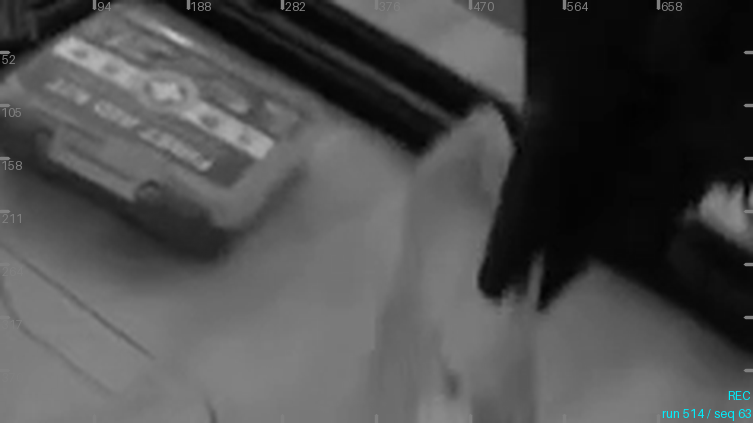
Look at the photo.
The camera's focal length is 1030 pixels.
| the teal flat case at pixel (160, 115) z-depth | 544 mm |
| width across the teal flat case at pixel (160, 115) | 153 mm |
